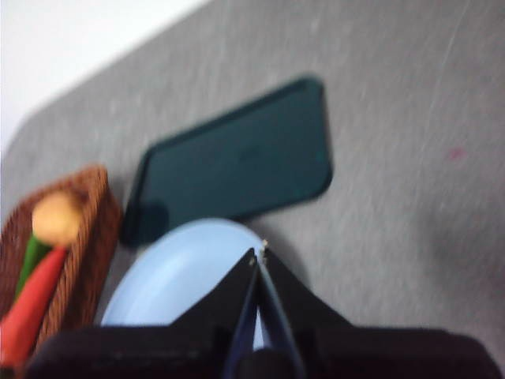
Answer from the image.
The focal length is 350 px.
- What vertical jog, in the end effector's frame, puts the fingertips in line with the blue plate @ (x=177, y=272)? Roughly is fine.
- Go 13 cm down.
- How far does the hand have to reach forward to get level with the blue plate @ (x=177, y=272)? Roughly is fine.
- 19 cm from the fingertips.
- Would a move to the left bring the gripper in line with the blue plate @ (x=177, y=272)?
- yes
